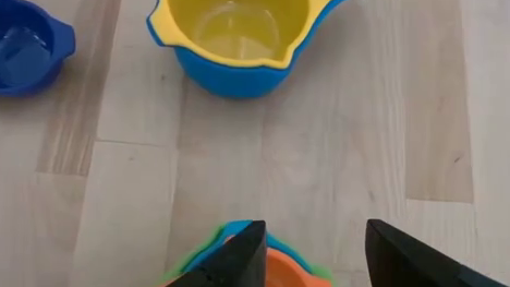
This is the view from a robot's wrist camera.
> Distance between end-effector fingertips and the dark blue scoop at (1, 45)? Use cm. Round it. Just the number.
20
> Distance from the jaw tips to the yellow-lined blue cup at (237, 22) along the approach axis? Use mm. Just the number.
141
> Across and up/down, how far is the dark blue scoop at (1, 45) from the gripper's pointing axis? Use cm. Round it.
left 16, then up 5
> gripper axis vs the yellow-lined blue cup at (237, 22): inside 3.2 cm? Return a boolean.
false
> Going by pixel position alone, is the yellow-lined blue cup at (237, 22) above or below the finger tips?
above
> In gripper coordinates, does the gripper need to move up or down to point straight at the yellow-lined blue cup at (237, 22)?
up
